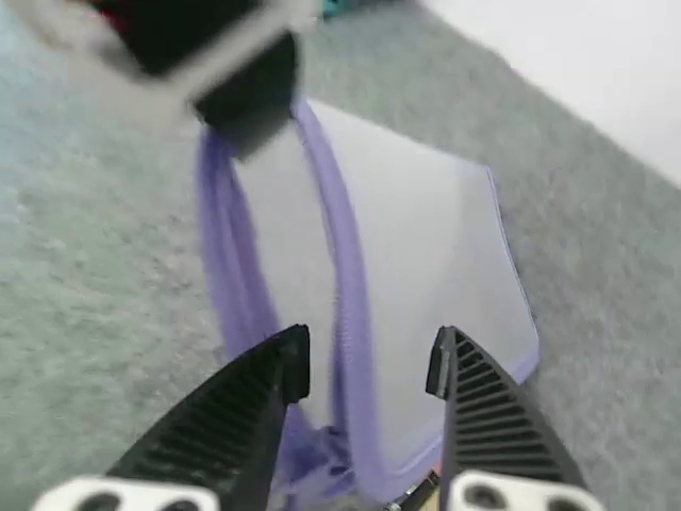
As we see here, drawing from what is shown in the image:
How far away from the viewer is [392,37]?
0.448m

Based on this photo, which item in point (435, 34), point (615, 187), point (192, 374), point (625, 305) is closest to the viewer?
point (192, 374)

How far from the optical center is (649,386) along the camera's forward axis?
288 mm

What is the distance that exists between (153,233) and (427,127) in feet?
0.730

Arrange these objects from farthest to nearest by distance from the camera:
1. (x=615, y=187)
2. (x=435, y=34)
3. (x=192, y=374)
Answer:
(x=435, y=34) > (x=615, y=187) > (x=192, y=374)

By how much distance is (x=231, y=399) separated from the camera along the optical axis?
0.098m

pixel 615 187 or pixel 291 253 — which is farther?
pixel 615 187

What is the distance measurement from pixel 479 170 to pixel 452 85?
0.101 metres

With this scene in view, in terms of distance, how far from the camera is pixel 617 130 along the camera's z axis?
0.408m

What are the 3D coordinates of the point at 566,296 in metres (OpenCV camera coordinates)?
(0.141, 0.026, 0.316)

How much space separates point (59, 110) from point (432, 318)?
29.5 centimetres

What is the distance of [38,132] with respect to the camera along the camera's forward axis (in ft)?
1.066

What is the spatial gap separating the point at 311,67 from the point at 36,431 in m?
0.323

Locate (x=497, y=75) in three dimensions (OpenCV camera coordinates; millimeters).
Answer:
(134, -166, 439)

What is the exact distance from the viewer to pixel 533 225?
0.345m

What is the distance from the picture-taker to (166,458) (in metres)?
0.080

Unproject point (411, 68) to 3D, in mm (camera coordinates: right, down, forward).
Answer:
(53, -166, 426)

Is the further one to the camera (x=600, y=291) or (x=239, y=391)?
(x=600, y=291)

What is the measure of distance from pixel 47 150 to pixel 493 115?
1.103 feet

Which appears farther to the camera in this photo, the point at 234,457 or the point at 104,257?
the point at 104,257

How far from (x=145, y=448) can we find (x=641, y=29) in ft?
1.401

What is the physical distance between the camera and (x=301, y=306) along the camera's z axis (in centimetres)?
28.3

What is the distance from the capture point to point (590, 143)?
40.6 centimetres
